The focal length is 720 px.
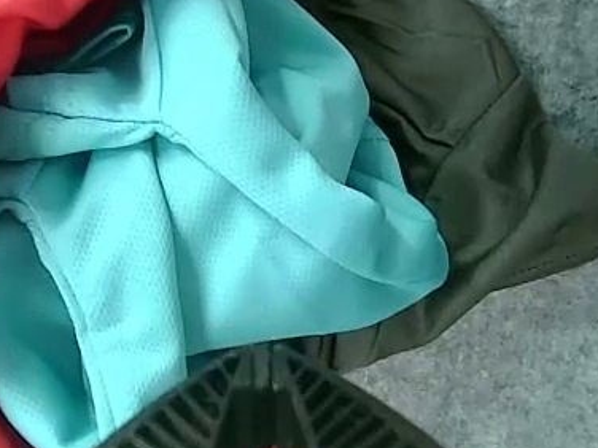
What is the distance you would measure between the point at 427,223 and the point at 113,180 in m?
0.086

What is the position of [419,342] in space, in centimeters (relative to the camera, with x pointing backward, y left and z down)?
(-24.0, -4.0, 4.0)

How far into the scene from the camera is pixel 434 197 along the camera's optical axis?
0.774ft

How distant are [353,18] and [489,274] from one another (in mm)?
98

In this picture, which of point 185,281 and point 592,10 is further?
point 592,10

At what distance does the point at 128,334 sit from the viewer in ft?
0.583

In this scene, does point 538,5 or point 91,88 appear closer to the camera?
point 91,88

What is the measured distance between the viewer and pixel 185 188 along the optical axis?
183 millimetres

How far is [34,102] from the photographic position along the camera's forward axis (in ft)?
0.602

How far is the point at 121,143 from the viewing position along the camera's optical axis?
18.5 cm

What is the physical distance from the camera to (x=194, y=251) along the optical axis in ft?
0.607

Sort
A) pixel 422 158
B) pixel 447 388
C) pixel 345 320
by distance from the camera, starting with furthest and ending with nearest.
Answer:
pixel 447 388 → pixel 422 158 → pixel 345 320

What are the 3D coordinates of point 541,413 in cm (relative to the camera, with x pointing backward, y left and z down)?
(-25.3, -8.6, 6.8)

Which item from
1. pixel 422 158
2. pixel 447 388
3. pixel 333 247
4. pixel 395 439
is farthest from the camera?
pixel 447 388

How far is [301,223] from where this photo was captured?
17.8 centimetres

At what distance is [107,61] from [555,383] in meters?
0.183

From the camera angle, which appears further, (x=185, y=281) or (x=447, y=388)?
(x=447, y=388)

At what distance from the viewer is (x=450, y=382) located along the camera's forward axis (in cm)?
26.0

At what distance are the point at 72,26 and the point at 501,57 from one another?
0.134m

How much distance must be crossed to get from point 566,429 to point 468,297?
6.6 centimetres

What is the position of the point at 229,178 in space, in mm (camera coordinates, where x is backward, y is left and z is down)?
(-178, 17, -11)

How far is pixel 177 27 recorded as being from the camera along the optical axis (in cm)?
19.2

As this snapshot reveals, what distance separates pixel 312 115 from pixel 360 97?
32mm
